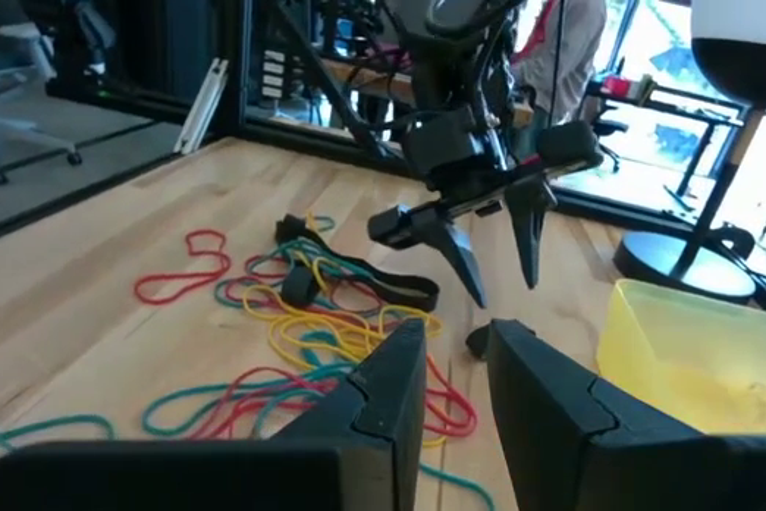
Find the left/right offset of the translucent yellow bin near <747, 372> relative to the tips of the gripper. No need to be exact.
Taken left-right from the claw, the translucent yellow bin near <747, 372> is located 10 inches to the right.

How far forward must the end effector still travel before its fingertips draw level with the translucent yellow bin near <747, 372>? No need to be exact.
Along the gripper's pointing direction, the translucent yellow bin near <747, 372> lies ahead of the fingertips by 10 inches.

Vertical misalignment, gripper frame, to the translucent yellow bin near <747, 372>: how much and which way? No need to be exact.
Relative to where the jaws point in the wrist view, the translucent yellow bin near <747, 372> is 7 inches down.

